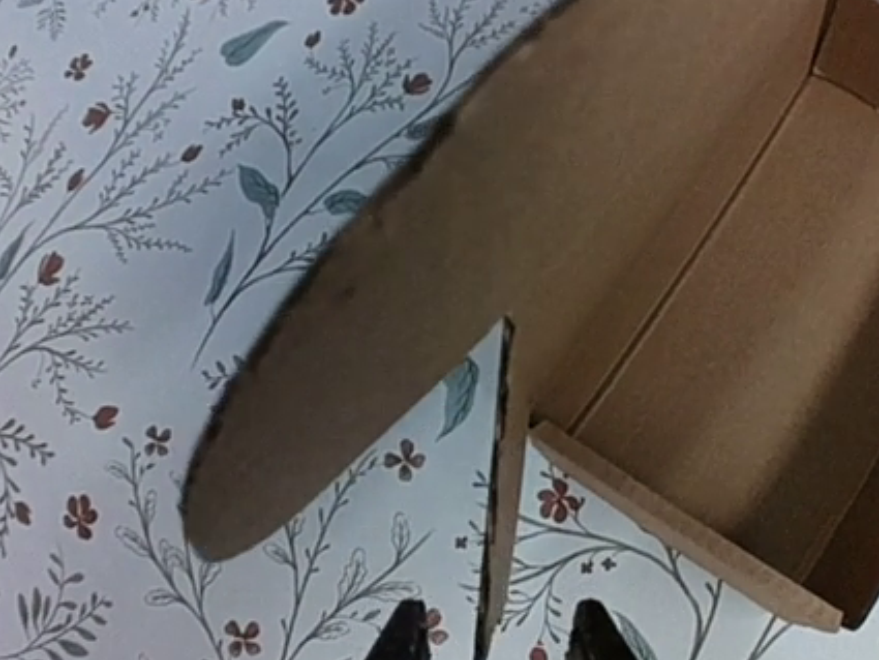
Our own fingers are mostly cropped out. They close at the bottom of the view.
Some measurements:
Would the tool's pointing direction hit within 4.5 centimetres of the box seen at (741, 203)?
no
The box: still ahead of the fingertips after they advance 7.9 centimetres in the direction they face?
yes
